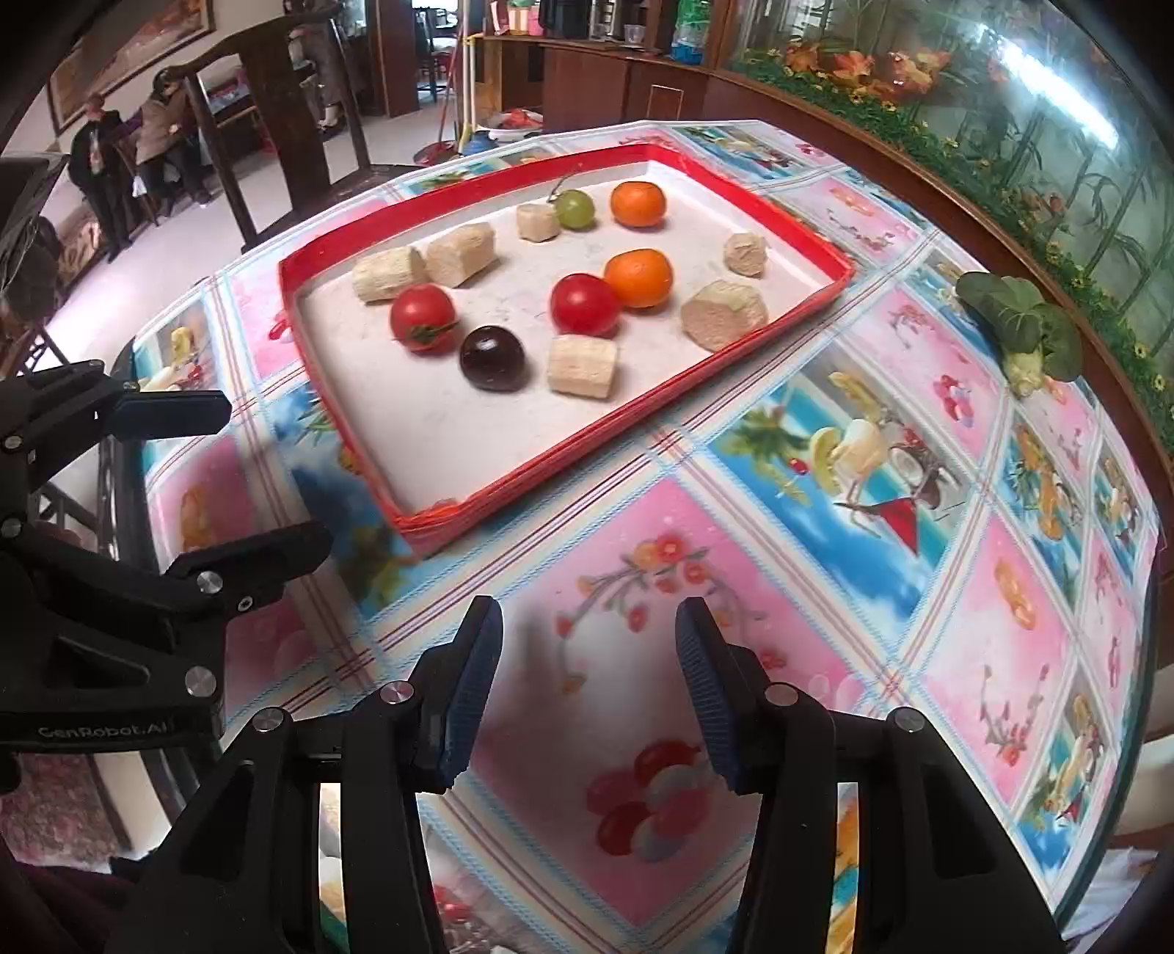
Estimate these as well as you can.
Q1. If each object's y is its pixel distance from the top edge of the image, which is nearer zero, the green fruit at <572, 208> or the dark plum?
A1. the green fruit

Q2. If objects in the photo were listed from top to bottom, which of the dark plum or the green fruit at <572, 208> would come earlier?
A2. the green fruit

